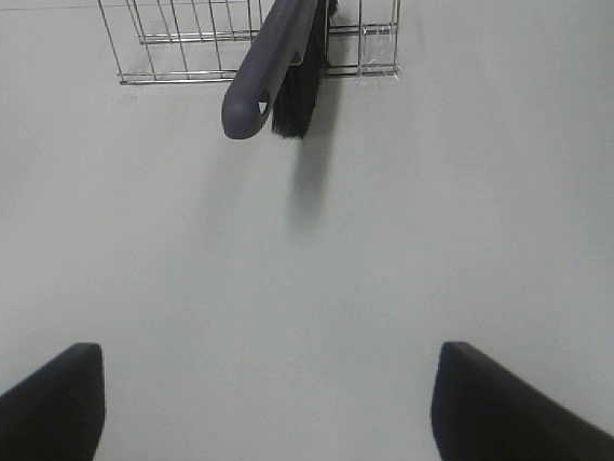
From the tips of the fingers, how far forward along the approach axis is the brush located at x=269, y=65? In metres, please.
approximately 0.271 metres
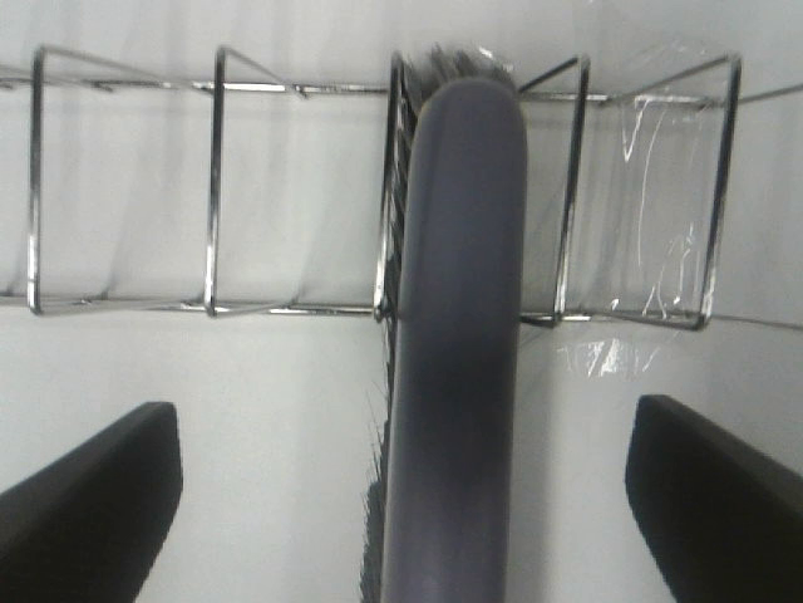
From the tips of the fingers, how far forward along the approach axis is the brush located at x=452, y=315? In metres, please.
approximately 0.025 metres
